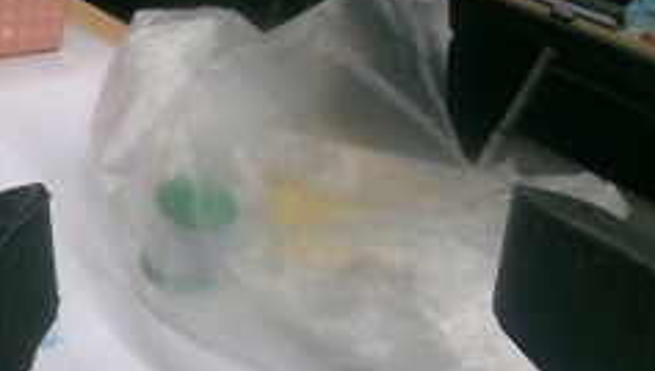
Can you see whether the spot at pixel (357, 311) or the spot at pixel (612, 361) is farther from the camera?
the spot at pixel (357, 311)

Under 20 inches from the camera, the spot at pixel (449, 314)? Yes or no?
yes

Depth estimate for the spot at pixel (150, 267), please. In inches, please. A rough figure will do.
11 inches

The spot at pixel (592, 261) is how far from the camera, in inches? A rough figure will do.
3 inches

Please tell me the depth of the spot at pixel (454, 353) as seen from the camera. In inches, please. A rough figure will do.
9 inches

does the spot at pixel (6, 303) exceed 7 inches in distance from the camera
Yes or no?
no

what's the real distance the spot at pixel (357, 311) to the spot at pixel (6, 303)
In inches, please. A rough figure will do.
7 inches

